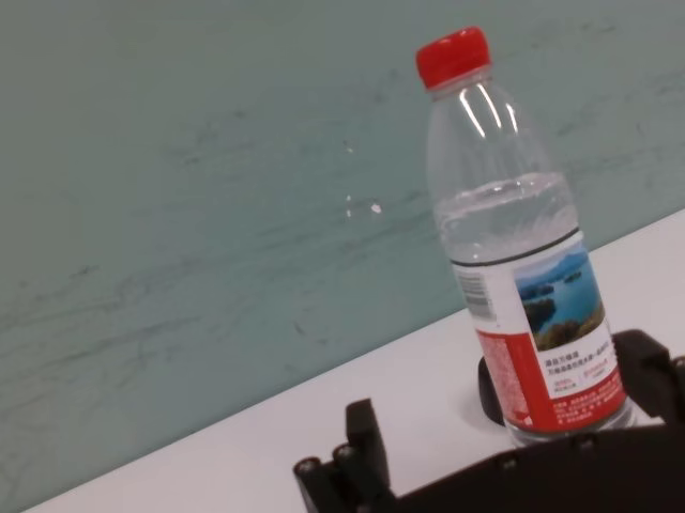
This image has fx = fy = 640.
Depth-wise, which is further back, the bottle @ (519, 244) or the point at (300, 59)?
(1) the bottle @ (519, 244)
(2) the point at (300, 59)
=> 2
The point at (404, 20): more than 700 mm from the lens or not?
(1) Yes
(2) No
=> 2
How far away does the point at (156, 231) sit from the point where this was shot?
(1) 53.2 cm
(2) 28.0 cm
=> 1
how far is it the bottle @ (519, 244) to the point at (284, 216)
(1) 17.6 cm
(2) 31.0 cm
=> 2
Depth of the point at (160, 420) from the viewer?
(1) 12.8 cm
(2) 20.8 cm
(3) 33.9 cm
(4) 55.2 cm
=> 4
